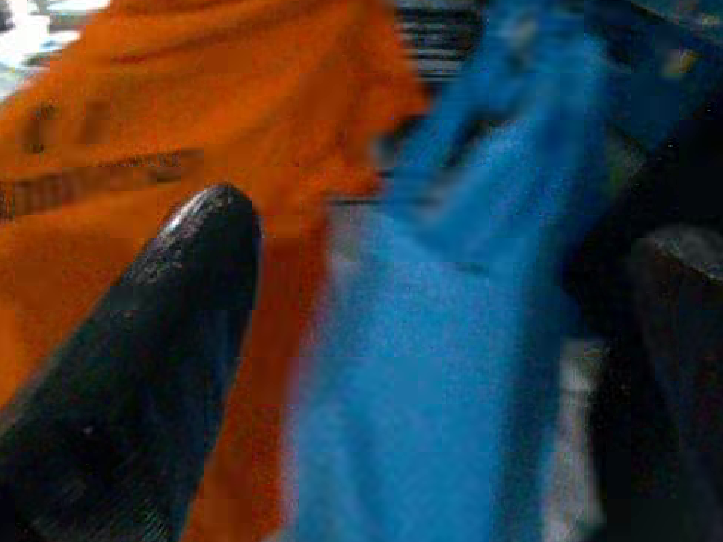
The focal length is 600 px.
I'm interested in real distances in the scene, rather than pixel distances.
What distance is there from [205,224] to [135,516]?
0.04 meters

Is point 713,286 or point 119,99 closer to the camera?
point 713,286

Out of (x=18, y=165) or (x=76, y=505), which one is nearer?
(x=76, y=505)

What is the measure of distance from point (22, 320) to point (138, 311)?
0.29 metres

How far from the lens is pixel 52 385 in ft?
0.21

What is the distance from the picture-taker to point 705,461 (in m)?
0.08

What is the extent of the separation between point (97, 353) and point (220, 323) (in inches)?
0.72

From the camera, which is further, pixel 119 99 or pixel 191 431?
pixel 119 99

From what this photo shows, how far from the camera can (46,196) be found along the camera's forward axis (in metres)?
0.31

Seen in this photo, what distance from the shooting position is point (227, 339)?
8.5 cm

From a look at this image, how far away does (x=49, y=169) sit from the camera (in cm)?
30.7

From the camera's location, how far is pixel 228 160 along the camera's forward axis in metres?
0.35

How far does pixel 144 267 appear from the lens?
0.08m

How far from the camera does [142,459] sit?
0.07 m

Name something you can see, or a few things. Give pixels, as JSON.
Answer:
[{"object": "blue shirt", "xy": [468, 283]}]

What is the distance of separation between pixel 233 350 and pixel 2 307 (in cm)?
27.3

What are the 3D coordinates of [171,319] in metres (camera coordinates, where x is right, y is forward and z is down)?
(-0.021, 0.070, 0.005)

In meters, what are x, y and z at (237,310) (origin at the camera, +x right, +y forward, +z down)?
(-0.018, 0.089, 0.006)
